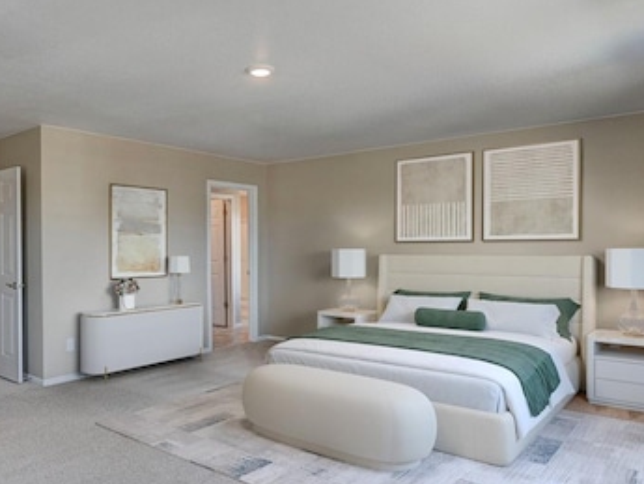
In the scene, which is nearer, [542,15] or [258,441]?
[542,15]

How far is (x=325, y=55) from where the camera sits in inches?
129

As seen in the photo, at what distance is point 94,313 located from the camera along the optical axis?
510 cm

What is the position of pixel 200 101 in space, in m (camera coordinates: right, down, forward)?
(-0.98, -1.11, 4.16)

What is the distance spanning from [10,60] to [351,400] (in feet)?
9.60

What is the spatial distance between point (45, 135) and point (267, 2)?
10.5 ft

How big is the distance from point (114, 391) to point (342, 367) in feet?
7.22

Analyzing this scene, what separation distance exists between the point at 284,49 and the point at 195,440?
256 centimetres

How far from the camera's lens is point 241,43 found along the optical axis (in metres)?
3.02

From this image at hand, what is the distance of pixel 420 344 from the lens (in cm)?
412

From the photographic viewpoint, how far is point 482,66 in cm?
362

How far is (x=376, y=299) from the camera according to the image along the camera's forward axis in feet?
21.3

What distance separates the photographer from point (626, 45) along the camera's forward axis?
340 centimetres

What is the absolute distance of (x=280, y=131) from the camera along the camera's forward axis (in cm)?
538

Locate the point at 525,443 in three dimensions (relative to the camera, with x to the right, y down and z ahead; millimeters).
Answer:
(1263, 1290, 3611)

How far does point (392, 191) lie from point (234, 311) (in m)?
3.91

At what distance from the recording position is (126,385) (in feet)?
15.8

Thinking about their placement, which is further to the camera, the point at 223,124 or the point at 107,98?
the point at 223,124

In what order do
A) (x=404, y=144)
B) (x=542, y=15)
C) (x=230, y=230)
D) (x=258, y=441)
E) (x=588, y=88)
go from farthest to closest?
(x=230, y=230), (x=404, y=144), (x=588, y=88), (x=258, y=441), (x=542, y=15)

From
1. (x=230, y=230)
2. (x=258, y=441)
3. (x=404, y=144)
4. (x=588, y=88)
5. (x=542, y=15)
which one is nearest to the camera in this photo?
(x=542, y=15)

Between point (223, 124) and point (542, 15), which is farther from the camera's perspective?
point (223, 124)

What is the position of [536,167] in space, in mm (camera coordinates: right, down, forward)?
(2006, -710, 5521)

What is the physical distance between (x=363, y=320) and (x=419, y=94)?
2679 millimetres
